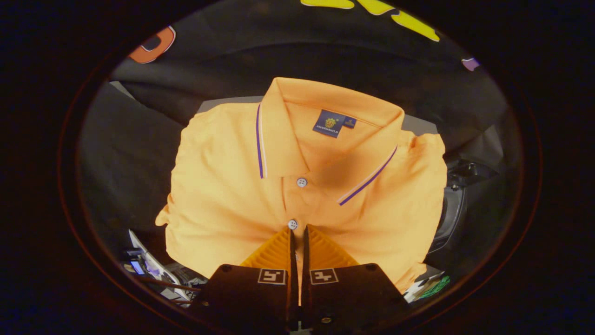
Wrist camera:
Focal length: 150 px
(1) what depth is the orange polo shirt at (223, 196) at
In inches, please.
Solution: 6.1 inches
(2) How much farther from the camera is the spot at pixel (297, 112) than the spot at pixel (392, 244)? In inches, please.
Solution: 1.9 inches
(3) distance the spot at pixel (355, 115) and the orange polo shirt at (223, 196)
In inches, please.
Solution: 7.4 inches
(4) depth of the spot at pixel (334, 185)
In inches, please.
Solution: 5.8 inches
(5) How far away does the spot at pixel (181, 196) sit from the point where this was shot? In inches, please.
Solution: 6.2 inches
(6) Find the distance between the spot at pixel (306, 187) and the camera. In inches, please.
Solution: 6.0 inches
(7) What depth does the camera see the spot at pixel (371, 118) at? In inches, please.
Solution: 6.2 inches
